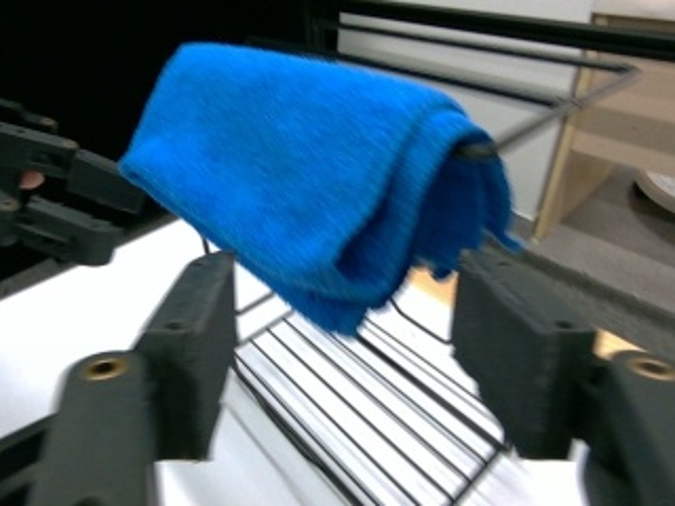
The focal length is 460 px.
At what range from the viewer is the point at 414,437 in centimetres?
34.8

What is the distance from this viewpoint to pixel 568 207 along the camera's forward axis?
1.61m

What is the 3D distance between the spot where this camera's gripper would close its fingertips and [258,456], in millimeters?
273

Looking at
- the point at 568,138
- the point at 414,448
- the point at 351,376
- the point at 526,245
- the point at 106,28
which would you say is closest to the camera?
the point at 414,448

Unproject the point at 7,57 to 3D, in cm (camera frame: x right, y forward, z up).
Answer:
(-81.0, 106.0, 47.9)

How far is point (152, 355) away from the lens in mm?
68

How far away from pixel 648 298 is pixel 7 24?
1.79m

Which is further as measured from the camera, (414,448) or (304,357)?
(304,357)

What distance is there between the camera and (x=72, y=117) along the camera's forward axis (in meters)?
1.25

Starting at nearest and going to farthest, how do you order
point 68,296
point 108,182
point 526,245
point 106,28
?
1. point 108,182
2. point 68,296
3. point 106,28
4. point 526,245

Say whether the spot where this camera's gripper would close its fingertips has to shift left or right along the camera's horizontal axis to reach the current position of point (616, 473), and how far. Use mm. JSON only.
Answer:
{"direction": "right", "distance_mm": 36}

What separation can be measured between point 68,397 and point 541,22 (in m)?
1.10

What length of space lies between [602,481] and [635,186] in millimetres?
2028

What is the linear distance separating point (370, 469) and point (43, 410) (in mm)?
273

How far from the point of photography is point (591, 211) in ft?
5.43

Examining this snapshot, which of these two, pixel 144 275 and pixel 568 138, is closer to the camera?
pixel 144 275

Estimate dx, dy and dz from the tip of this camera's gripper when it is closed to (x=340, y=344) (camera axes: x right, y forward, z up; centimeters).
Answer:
(0.1, 30.7, -7.7)

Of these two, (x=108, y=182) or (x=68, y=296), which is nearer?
(x=108, y=182)

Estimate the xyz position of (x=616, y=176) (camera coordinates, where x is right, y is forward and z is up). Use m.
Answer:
(1.076, 1.844, 0.298)

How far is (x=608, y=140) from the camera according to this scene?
1.27 metres

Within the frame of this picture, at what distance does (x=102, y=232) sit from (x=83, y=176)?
5.6 centimetres

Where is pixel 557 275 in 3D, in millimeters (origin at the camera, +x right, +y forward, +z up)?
(648, 1401, -66)

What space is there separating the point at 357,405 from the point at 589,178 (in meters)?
1.56

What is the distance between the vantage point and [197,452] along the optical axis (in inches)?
2.84

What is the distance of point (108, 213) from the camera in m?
1.56

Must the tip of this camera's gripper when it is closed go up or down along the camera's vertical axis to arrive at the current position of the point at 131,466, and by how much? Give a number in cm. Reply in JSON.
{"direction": "down", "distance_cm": 1.6}

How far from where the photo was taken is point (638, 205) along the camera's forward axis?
167.6cm
